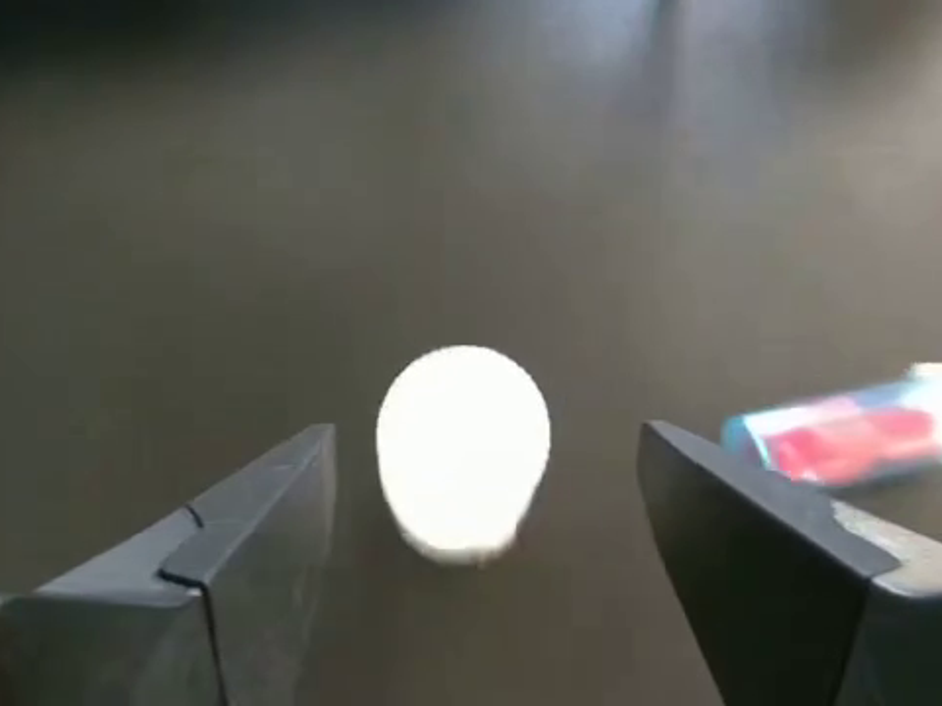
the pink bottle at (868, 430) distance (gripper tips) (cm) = 11
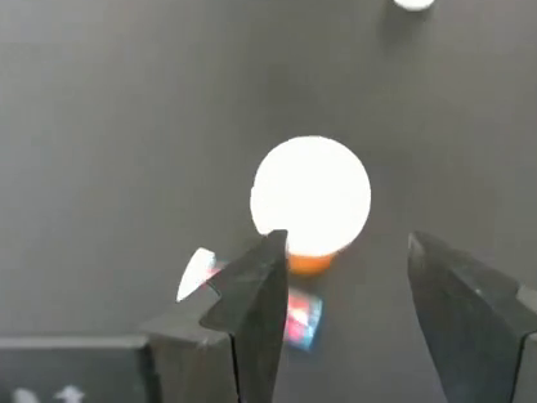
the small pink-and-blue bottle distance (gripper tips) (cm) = 9
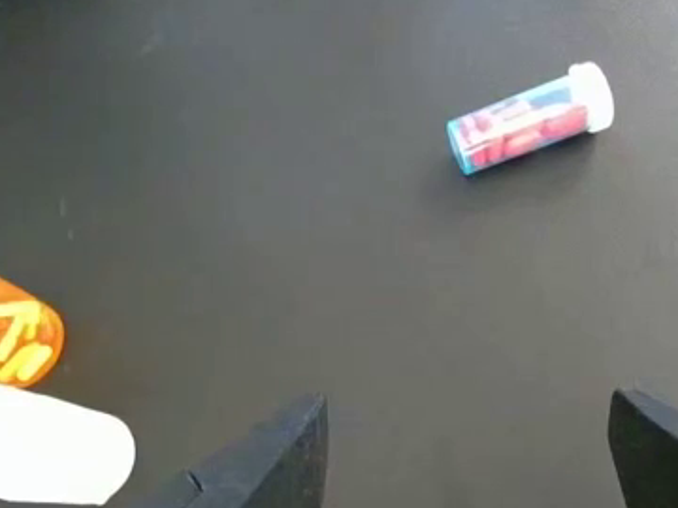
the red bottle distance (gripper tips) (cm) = 17
